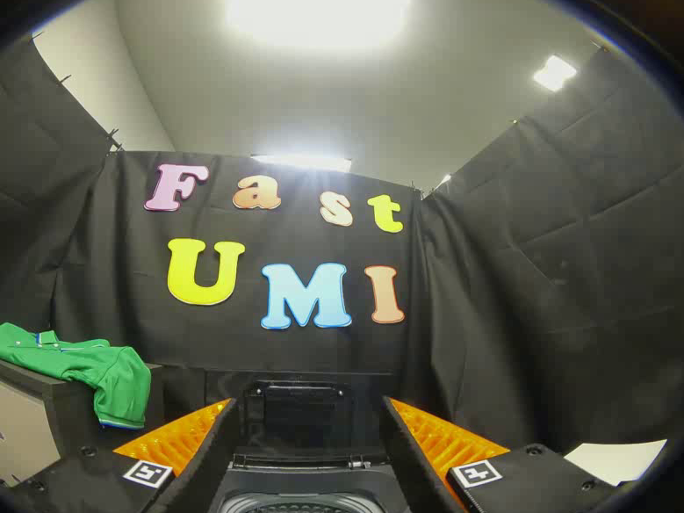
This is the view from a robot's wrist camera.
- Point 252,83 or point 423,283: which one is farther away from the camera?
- point 252,83
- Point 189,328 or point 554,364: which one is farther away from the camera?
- point 189,328
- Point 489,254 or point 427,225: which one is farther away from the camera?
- point 427,225
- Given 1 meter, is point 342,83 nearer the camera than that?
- no
